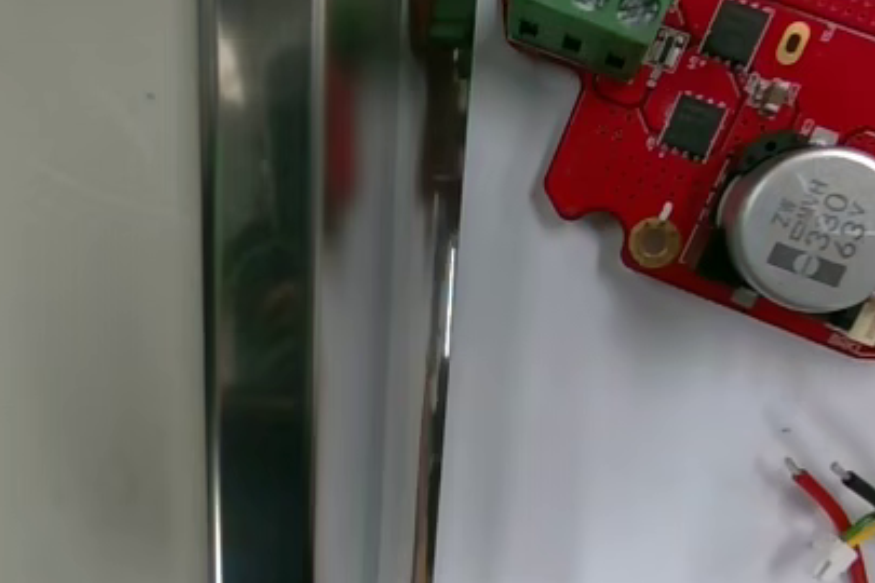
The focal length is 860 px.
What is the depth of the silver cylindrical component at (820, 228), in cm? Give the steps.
Real span: about 1.6 cm
Opposite edges: (795, 152), (847, 308)
Span in the image = sqrt((847 - 795)^2 + (308 - 152)^2) = 164 px
Distance = focal length * real span / span in the image = 860 * 1.6 / 164 = 8.4 cm
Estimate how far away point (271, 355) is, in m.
0.079
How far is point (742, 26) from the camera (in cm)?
9.1
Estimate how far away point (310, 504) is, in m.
0.084
